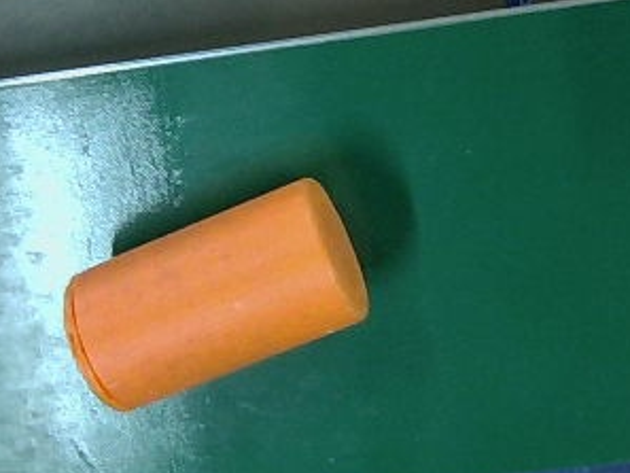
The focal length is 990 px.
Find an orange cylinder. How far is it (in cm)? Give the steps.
Position in the image: (257, 281)
Edge pixels: (76, 352), (349, 242)
Apparent size = √((349 − 76)² + (352 − 242)²) = 294 px
True size ≈ 8.9 cm
Depth = focal length × true size / apparent size = 990 × 8.9 / 294 = 30.0 cm
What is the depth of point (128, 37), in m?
0.370
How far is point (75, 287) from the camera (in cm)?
30.3
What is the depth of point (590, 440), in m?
0.321
